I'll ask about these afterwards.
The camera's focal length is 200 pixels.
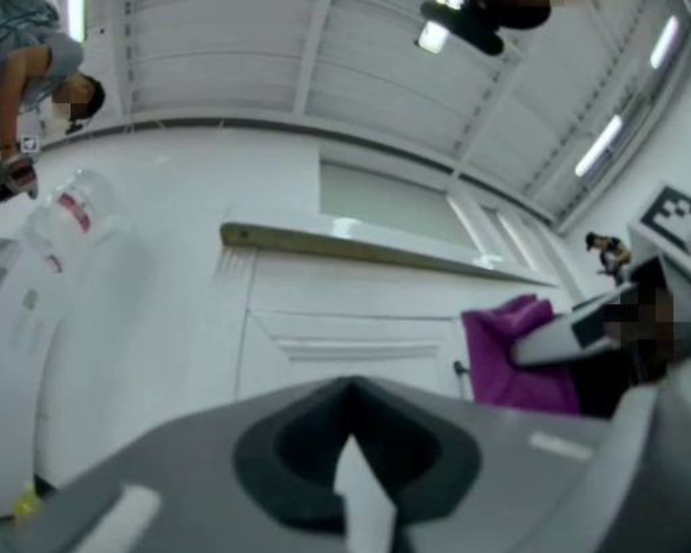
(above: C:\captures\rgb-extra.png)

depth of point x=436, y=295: 0.3 m
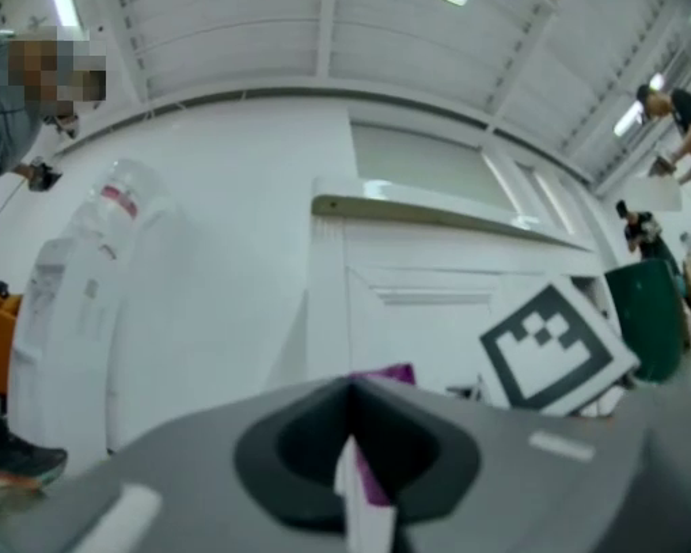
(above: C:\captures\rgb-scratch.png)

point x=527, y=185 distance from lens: 1.5 m
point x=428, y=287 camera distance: 0.3 m
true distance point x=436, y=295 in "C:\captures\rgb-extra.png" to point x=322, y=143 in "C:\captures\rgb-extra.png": 1.9 m
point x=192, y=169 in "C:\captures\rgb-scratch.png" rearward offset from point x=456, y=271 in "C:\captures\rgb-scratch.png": 0.7 m
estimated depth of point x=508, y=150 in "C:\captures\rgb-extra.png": 2.0 m
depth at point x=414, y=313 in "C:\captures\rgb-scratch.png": 0.3 m
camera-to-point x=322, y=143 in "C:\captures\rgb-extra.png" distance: 1.7 m
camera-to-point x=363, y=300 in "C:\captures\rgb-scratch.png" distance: 0.3 m
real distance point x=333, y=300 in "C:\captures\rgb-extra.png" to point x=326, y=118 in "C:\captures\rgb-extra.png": 2.2 m
